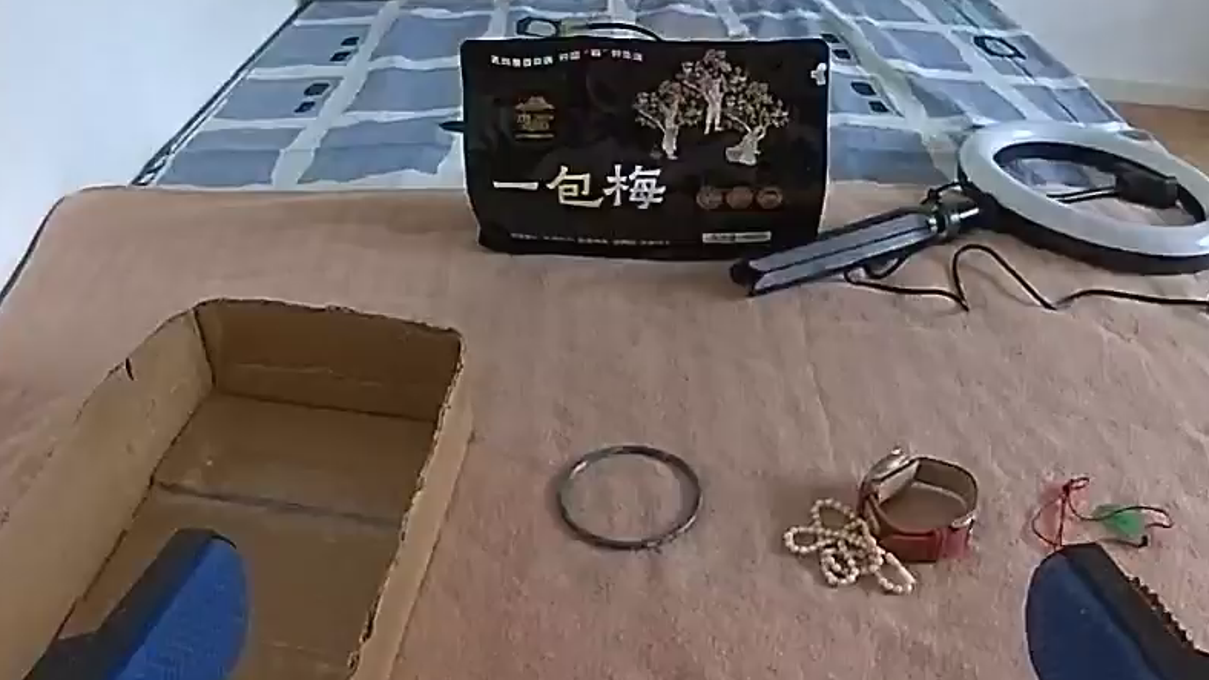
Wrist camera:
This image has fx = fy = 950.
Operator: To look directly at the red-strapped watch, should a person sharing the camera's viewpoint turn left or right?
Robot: right
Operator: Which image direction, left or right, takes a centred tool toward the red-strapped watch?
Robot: right
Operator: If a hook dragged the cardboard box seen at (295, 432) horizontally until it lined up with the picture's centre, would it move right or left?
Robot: right
